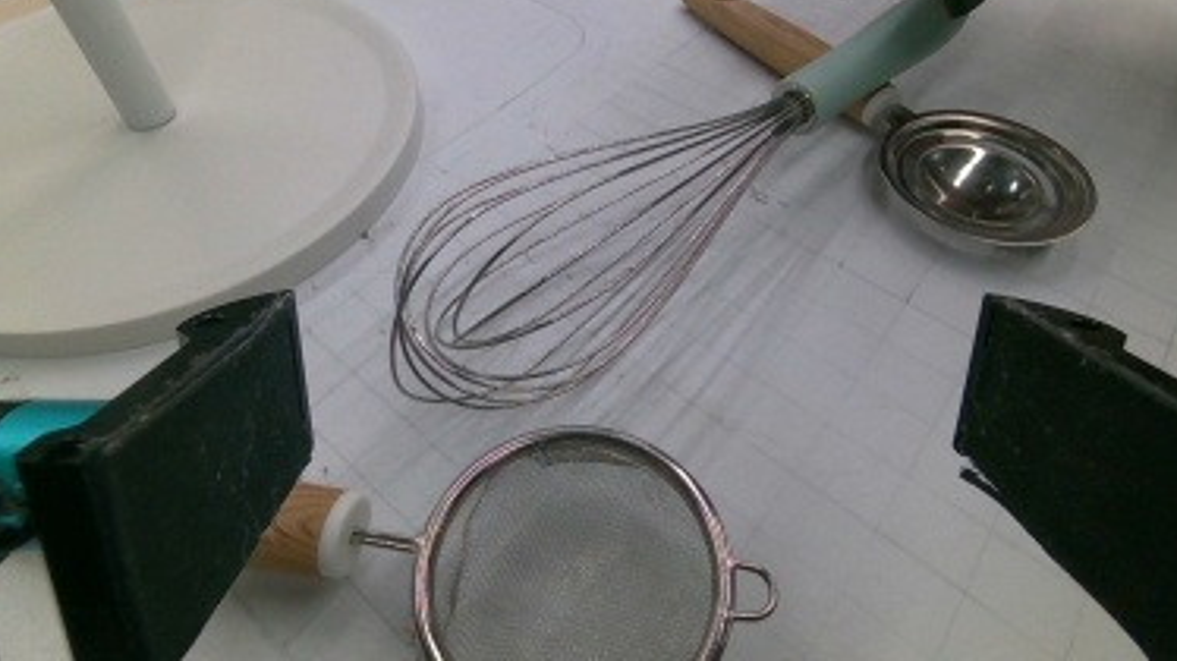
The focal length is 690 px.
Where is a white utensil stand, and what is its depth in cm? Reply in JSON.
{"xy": [92, 221], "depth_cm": 23.2}
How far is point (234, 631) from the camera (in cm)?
16.2
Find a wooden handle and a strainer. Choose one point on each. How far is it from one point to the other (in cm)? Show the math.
Wooden handle: pixel (769, 39), depth ≈ 30.0 cm
Strainer: pixel (580, 568), depth ≈ 17.2 cm
Difference in the image plane ≈ 19.9 cm
Depth difference = 30.0 - 17.2 = 12.8 cm
Straight-line distance = sqrt(difference in the image plane^2 + depth difference^2) = sqrt(19.9^2 + 12.8^2) = 23.7 cm
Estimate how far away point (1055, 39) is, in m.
0.331
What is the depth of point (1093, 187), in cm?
24.2
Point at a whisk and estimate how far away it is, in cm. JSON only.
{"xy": [552, 256], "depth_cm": 23.8}
